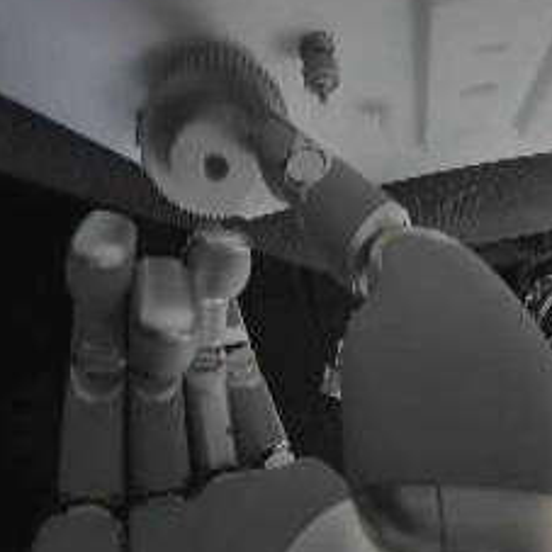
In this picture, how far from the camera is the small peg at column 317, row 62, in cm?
10.5 cm.

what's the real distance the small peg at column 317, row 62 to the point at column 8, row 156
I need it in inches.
6.7 in.

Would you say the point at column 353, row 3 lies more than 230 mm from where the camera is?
Nope.

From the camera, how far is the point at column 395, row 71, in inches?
4.9 in.

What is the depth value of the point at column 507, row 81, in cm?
11.9 cm.

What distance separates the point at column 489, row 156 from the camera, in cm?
20.4 cm.

